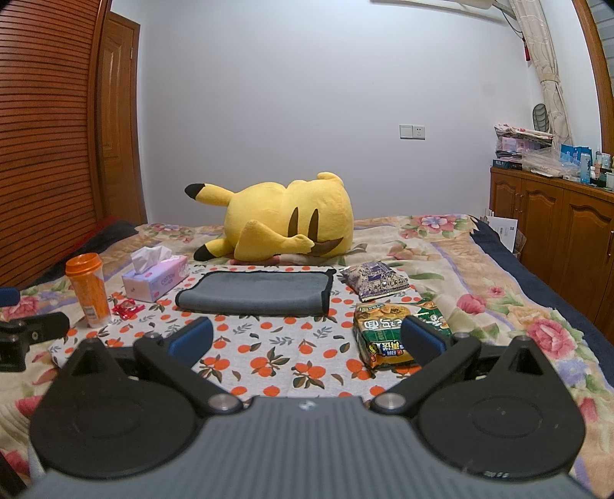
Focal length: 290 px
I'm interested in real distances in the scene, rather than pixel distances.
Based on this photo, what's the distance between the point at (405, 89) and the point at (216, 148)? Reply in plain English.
In the real scene, the point at (405, 89) and the point at (216, 148) are separated by 1.33 m, point to point.
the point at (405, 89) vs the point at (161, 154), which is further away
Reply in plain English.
In terms of distance to the camera, between the point at (405, 89) and the point at (161, 154) the larger belongs to the point at (161, 154).
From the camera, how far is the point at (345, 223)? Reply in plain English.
The distance between the lens and the point at (345, 223) is 0.78 m.
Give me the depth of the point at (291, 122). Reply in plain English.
The z-distance from the camera to the point at (291, 122) is 1.70 m.
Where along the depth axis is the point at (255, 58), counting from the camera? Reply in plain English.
The z-distance from the camera to the point at (255, 58) is 1.57 m.
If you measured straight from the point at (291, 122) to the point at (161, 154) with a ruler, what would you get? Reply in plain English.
The 3D distance between the point at (291, 122) and the point at (161, 154) comes to 1.02 m.
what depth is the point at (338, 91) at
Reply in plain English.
The image puts the point at (338, 91) at a depth of 1.60 m.
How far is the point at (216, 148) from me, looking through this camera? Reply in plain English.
Along the camera's viewing axis, the point at (216, 148) is 1.80 m out.
